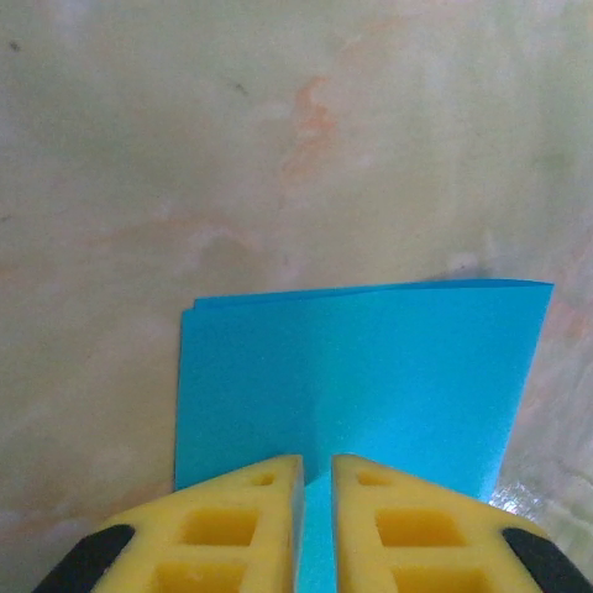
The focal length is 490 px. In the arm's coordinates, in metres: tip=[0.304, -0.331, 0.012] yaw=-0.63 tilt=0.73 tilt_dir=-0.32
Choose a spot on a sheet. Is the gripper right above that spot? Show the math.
Sheet: pixel (371, 371)
Where the gripper would land: (314, 447)
Gap right in the image ≈ 0.011 m
Gap up in the image ≈ 0.013 m
Image right, in the arm's axes = (cos(yaw), sin(yaw)) = (cos(-0.63), sin(-0.63)) = (0.808, -0.589)
Image up, in the arm's axes = (-sin(yaw), cos(yaw)) = (0.589, 0.808)
Move = gap right × image right + gap up × image up = 0.011 × (0.808, -0.589) + 0.013 × (0.589, 0.808) = (0.017, 0.004) m
Target = tip + move = (0.304, -0.331) + (0.017, 0.004) = (0.321, -0.327) m
Distance to move = √(0.017² + 0.004²) = 0.017 m
Lined up (within 0.02 m)? 0.017 < 0.02, so yes
